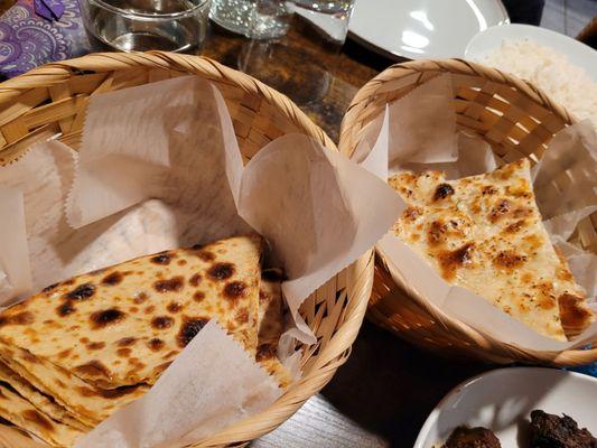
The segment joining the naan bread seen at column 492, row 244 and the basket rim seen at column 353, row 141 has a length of 5.1 inches.
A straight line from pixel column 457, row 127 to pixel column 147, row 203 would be 10.0 inches long.
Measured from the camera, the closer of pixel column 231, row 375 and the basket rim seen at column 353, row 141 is pixel column 231, row 375.
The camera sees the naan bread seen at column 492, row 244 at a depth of 25.2 inches.
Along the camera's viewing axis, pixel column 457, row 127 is 28.1 inches out.
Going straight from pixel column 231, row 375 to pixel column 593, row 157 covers 13.6 inches.
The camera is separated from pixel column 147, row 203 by 24.1 inches.
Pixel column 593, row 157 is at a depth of 26.7 inches.
